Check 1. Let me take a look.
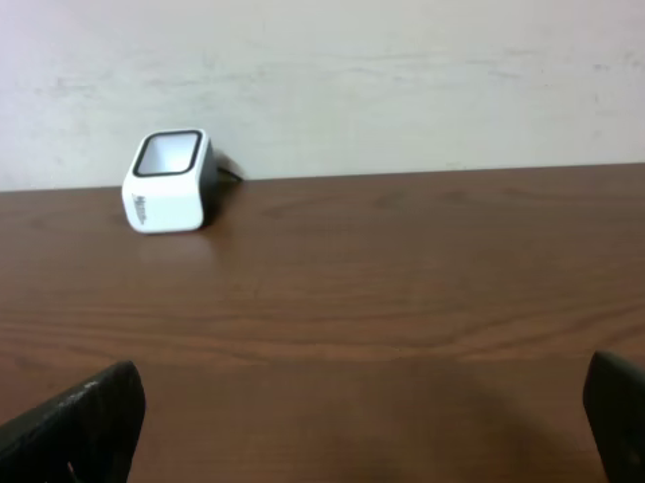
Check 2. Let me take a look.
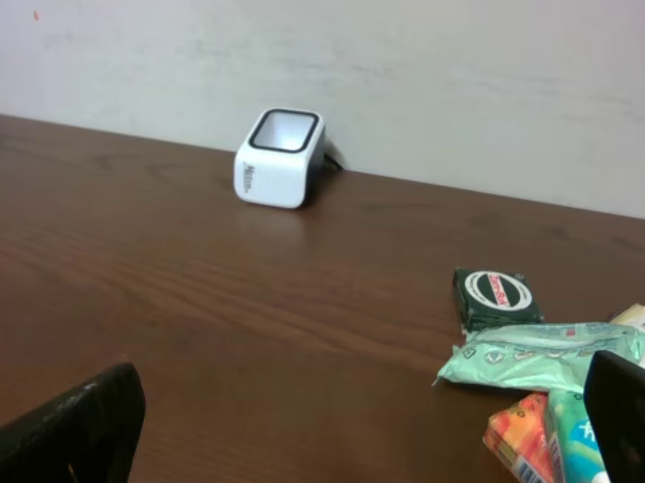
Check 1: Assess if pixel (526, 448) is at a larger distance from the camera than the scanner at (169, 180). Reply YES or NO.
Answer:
NO
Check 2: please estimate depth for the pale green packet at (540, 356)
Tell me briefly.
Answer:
That's 265 millimeters.
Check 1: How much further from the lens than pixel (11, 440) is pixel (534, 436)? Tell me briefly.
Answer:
The gap is 180 millimeters.
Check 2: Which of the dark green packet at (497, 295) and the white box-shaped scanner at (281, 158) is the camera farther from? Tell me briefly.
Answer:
The white box-shaped scanner is the farther one.
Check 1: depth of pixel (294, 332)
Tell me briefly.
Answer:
Depth: 352 millimeters.
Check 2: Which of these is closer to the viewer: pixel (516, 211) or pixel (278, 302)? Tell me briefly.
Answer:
Pixel (278, 302) is nearer the lens.
